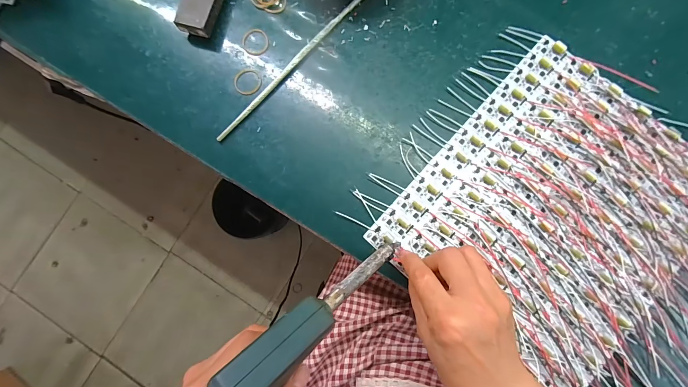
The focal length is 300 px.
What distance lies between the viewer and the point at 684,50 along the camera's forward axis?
314mm

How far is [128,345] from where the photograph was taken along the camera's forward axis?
3.363 ft

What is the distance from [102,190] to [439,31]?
1.201 m

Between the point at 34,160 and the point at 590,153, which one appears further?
the point at 34,160

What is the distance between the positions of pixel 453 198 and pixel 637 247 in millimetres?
174

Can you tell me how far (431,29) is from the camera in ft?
1.076

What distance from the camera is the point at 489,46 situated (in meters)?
0.321

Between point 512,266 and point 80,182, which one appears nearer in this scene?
point 512,266

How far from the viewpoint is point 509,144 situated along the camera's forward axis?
0.306 meters

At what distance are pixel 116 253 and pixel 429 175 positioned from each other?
1161 millimetres

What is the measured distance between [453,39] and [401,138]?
12.4 cm

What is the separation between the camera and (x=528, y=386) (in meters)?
0.222

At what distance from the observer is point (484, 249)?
0.294 meters

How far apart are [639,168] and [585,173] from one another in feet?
0.156

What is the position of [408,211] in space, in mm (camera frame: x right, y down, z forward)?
(65, 18, 304)

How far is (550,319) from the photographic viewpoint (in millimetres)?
279

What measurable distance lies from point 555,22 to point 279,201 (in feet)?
1.150

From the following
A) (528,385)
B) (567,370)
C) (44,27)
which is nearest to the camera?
(528,385)

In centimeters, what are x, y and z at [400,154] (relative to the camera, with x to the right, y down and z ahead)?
(5.9, -4.0, 31.1)

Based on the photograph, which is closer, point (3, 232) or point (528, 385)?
point (528, 385)

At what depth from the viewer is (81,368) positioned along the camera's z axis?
1008mm

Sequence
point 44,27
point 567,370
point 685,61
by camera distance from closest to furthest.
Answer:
point 567,370, point 685,61, point 44,27

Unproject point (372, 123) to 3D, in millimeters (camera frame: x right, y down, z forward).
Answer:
(30, -73, 317)
